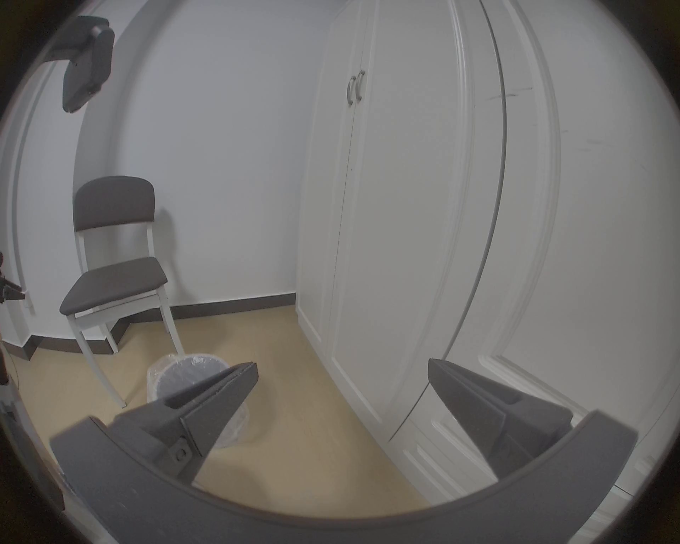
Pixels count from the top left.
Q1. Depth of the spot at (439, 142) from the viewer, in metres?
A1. 0.249m.

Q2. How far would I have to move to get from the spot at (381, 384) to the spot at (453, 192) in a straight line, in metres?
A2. 0.461m.

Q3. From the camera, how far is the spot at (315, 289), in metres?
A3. 0.752m.

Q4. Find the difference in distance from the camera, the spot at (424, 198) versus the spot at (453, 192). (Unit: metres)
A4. 0.049m.

